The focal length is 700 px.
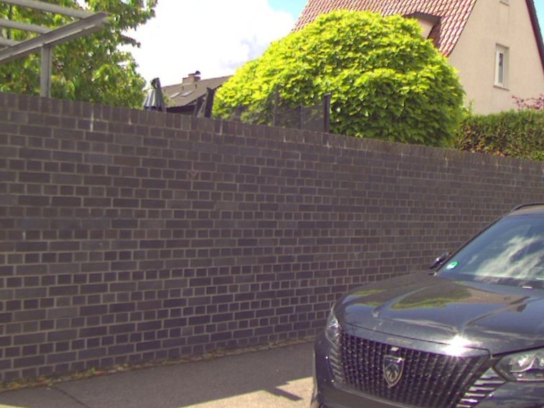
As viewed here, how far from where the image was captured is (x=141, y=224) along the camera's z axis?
5602mm

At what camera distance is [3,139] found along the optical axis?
4.81 m

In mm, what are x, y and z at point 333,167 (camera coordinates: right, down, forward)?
(619, -346, 7039)

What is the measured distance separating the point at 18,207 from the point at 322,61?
5.77 metres

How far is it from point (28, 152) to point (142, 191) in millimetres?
964

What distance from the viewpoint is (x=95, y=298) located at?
17.4 feet

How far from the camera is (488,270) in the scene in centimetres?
413

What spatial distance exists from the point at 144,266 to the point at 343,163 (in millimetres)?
2488

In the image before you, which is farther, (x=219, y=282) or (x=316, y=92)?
(x=316, y=92)

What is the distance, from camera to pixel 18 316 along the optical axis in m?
4.90

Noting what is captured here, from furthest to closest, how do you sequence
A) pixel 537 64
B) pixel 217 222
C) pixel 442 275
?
pixel 537 64 → pixel 217 222 → pixel 442 275

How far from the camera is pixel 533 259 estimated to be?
5.12 metres

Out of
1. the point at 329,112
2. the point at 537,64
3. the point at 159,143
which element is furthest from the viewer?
the point at 537,64

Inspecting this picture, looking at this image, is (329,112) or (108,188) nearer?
(108,188)

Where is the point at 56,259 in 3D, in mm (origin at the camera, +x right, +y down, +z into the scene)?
(-1572, 393, 5096)

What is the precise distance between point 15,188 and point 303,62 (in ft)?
18.0

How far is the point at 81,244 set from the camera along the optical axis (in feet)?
17.1

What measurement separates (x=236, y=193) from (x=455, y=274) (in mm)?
2484

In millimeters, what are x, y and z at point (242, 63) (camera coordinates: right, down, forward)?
(-460, -2091, 10880)

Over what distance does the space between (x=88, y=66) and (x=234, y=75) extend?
128 inches

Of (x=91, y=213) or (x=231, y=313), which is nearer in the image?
(x=91, y=213)

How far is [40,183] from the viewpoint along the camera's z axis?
5023mm

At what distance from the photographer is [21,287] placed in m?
4.96
